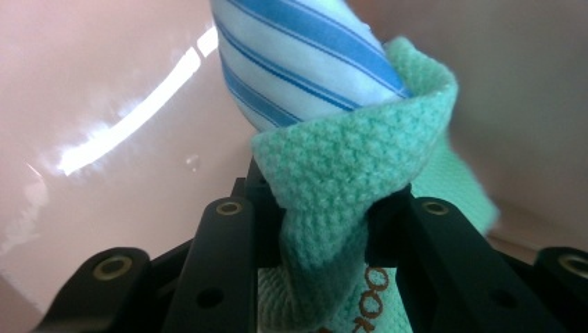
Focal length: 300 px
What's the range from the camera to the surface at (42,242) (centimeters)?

About 12.3 centimeters.

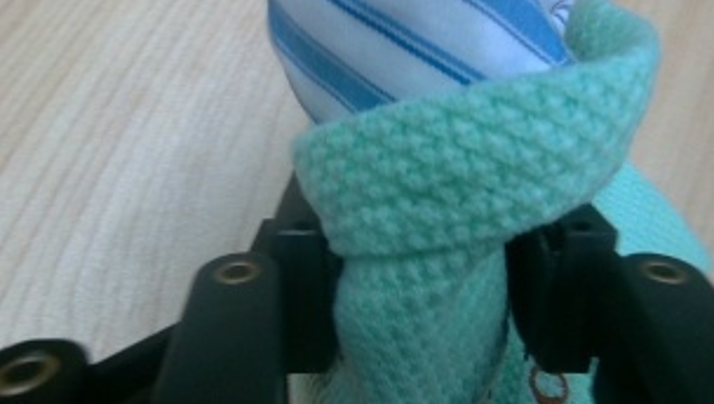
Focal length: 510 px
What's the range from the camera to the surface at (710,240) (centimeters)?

About 14.0 centimeters.

